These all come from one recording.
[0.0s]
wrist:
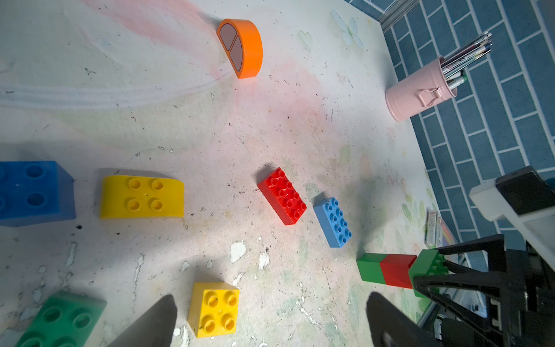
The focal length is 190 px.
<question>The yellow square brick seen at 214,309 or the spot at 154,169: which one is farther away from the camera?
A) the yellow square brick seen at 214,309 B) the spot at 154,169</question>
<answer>B</answer>
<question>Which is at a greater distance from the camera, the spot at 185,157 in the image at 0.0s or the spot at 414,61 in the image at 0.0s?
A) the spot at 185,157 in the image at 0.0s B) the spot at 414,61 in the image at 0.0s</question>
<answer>B</answer>
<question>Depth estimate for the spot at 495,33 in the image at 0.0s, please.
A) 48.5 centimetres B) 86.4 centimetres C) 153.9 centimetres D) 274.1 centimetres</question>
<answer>A</answer>
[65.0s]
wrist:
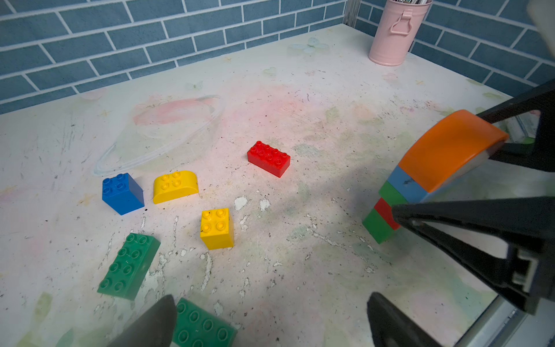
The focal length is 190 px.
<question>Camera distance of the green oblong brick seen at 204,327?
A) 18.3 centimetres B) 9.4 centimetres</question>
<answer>A</answer>
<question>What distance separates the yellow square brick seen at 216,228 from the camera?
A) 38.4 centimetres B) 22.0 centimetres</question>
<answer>B</answer>
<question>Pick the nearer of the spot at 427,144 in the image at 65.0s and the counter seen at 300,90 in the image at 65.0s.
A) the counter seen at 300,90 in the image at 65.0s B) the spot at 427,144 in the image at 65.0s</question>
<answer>B</answer>
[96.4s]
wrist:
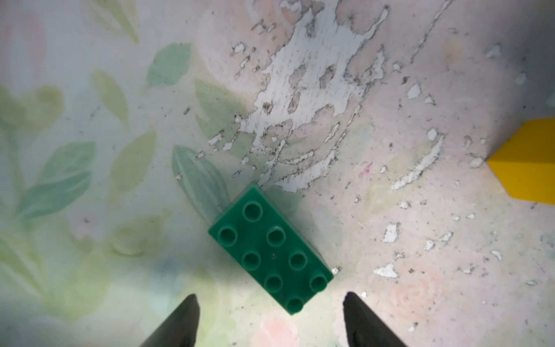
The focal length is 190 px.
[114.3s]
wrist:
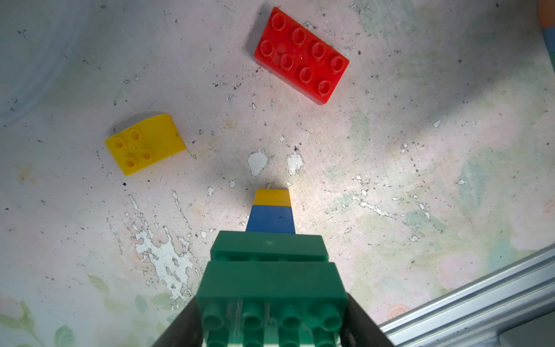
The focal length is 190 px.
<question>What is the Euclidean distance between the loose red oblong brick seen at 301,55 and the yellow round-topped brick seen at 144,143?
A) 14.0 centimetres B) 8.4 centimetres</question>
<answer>A</answer>
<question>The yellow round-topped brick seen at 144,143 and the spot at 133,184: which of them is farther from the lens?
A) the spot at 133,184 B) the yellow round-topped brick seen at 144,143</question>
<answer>A</answer>
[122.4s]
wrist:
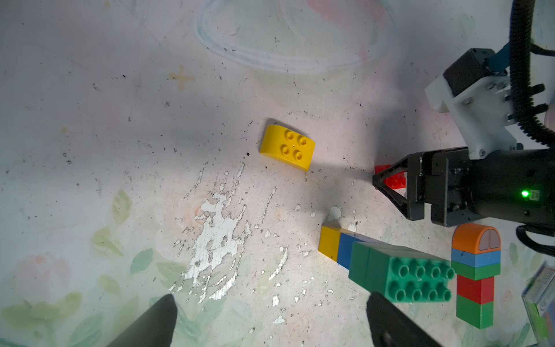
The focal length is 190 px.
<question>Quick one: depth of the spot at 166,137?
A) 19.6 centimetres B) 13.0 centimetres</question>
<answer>A</answer>
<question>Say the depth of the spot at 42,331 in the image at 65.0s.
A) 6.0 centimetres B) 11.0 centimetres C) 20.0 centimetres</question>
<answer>C</answer>
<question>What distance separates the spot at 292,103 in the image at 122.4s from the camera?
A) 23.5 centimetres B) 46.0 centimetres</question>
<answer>A</answer>
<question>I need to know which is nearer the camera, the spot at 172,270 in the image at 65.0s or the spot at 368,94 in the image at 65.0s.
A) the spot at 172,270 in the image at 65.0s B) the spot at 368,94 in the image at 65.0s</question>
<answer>A</answer>
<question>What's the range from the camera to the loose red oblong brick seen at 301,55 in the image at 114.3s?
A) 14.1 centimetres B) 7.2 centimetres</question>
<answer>A</answer>
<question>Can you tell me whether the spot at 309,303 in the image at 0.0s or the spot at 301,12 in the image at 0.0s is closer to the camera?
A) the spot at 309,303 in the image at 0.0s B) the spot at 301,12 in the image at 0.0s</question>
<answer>A</answer>
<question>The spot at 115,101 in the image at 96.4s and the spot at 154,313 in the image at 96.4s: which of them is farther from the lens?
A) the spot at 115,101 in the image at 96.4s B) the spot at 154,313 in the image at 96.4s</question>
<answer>B</answer>
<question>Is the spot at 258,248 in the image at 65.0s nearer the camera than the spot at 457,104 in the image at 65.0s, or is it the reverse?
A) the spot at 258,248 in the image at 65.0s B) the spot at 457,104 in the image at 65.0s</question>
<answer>A</answer>
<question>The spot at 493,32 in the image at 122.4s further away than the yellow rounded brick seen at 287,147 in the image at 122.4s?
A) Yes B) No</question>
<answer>A</answer>
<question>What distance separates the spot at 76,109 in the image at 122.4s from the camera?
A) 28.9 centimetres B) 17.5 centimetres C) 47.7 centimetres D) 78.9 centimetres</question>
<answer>B</answer>
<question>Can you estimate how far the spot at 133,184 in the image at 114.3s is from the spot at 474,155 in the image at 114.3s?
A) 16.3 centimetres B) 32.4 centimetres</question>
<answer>B</answer>
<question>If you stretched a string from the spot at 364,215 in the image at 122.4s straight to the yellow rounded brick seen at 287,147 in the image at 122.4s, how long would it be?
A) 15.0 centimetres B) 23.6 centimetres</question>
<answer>A</answer>
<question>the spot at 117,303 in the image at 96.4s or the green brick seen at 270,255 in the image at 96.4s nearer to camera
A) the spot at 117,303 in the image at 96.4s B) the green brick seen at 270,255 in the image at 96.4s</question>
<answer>B</answer>
